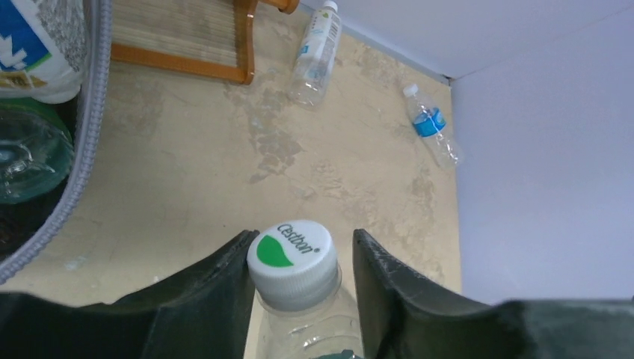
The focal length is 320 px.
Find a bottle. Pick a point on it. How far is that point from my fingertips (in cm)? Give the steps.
Where the fingertips would meet: at (305, 235), depth: about 14.8 cm
Bottle: at (322, 35), depth: about 54.3 cm
Ahead = object depth - fingertip depth = 54.3 - 14.8 = 39.5 cm
Right of the fingertips: about 0.9 cm
Down from the fingertips: about -27.3 cm
Total distance = sqrt(ahead^2 + right^2 + down^2) = sqrt(39.5^2 + 0.9^2 + (-27.3)^2) = 48.0 cm
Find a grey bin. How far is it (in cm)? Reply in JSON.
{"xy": [42, 237], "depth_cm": 12.5}
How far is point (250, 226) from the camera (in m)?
0.487
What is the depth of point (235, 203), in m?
0.477
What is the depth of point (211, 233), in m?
0.450
